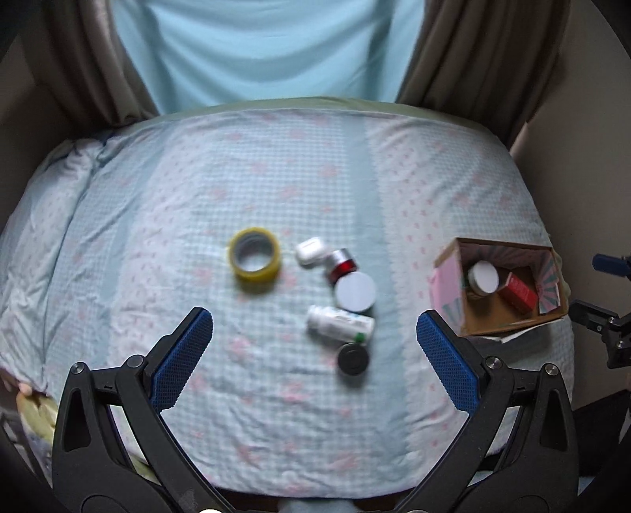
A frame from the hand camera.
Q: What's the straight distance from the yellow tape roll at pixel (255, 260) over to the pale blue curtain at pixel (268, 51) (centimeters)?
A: About 81.1cm
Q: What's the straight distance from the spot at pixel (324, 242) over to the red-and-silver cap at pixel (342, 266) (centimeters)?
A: About 9.0cm
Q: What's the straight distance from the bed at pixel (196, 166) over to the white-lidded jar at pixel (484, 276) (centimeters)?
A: About 75.7cm
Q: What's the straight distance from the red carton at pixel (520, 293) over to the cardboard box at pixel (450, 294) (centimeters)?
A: About 21.7cm
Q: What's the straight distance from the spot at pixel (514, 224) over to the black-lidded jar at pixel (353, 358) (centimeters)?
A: About 61.1cm
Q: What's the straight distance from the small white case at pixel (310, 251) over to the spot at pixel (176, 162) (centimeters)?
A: About 50.3cm
